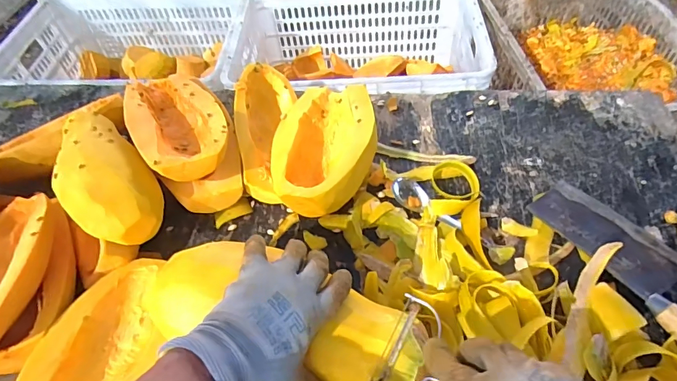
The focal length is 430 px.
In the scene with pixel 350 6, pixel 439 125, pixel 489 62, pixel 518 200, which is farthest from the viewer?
pixel 350 6

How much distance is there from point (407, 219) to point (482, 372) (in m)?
0.264

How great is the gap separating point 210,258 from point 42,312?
0.221 metres

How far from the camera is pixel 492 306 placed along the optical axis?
0.442 m

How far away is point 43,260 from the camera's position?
49.1cm

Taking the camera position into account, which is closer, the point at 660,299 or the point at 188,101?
the point at 660,299

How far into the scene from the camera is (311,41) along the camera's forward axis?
107.4cm

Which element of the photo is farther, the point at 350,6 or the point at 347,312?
the point at 350,6

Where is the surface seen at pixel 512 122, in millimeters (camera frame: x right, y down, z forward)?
(268, -104, 659)

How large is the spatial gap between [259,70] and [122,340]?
42.2 cm

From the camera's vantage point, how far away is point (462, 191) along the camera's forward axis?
1.935 feet

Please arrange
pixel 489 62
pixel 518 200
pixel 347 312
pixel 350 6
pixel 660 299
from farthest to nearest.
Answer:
pixel 350 6, pixel 489 62, pixel 518 200, pixel 660 299, pixel 347 312

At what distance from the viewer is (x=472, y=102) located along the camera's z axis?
0.690 meters

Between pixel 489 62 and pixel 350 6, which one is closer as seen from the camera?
pixel 489 62

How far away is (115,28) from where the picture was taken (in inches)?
43.69

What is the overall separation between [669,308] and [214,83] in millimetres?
778

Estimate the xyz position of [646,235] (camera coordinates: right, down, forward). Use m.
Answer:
(0.374, 0.054, 0.519)

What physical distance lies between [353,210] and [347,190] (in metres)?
0.053

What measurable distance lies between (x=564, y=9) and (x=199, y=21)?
3.038 feet

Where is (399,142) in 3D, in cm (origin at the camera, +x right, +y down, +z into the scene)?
(9.4, -7.3, 65.5)

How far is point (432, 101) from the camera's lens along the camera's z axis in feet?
2.310

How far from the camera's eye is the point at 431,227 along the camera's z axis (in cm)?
54.7

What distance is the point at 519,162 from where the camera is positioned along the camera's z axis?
2.011 ft
